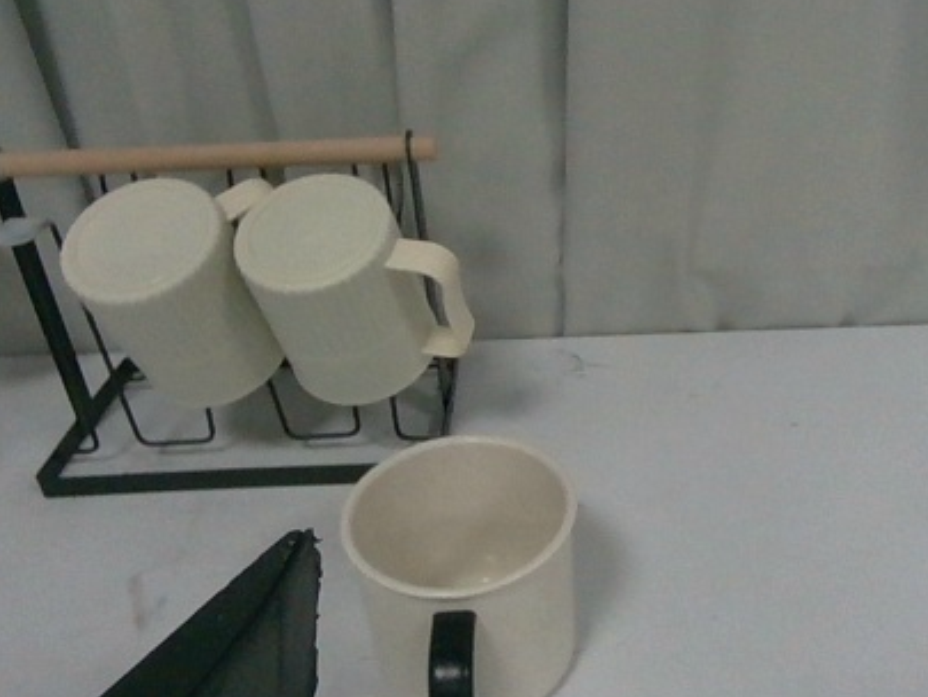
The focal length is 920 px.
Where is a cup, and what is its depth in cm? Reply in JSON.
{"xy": [459, 560], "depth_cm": 44.0}
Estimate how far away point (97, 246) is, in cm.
41.3
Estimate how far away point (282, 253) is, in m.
0.415
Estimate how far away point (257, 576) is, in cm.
9.0
